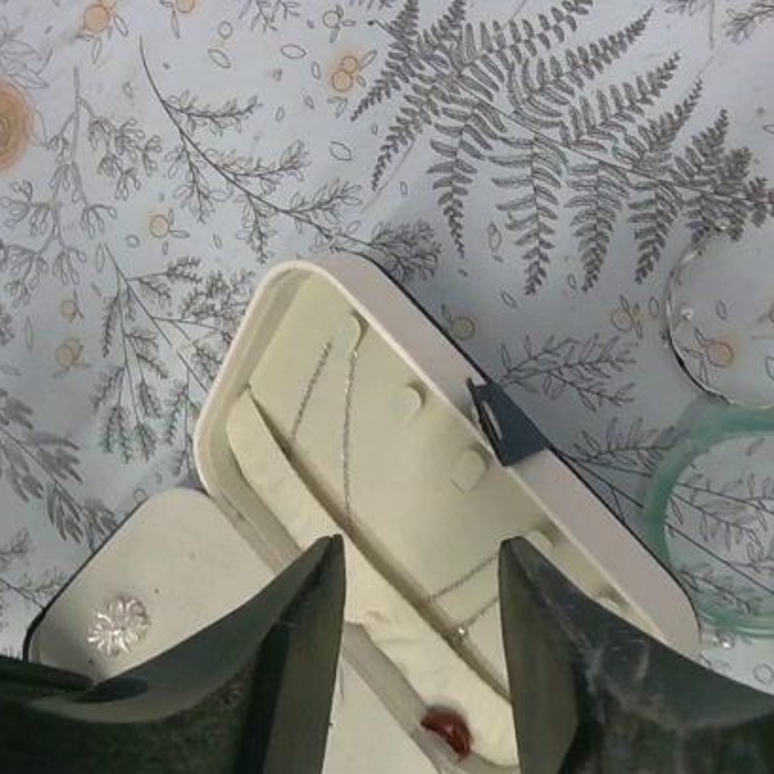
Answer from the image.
If I put my fingers on the left side of the red drop, from the camera's view, are they between the red drop and the sparkly flower near (119, 629)? Answer: yes
For the longest reach from an image edge to the sparkly flower near (119, 629), should the arm enter from the right or left edge? Answer: right
